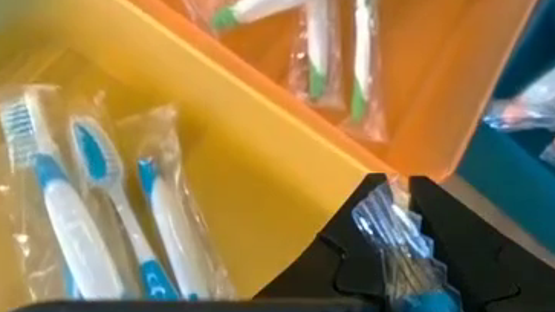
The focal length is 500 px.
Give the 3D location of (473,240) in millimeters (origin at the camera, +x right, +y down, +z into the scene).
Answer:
(29, 13, 72)

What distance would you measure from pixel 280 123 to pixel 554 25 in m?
0.21

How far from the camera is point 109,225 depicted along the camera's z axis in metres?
0.20

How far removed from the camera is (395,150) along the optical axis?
0.24 meters

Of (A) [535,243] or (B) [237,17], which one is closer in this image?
(B) [237,17]

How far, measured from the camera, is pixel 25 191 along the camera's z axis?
0.20 meters

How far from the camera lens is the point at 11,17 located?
0.20m

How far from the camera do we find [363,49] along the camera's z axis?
0.25 metres

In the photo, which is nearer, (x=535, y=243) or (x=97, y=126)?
(x=97, y=126)

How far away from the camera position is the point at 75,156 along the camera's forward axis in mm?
203

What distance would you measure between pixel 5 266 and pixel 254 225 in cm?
9.5

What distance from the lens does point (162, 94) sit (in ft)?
0.73

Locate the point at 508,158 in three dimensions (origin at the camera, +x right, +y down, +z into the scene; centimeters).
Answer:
(10.1, 0.1, 20.5)

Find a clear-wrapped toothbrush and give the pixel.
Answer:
[415, 305]

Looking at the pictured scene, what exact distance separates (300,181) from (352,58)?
0.07 m

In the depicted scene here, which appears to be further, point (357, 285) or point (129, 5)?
point (129, 5)

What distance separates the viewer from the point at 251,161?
0.755ft

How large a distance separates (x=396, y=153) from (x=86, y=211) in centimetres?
13.7
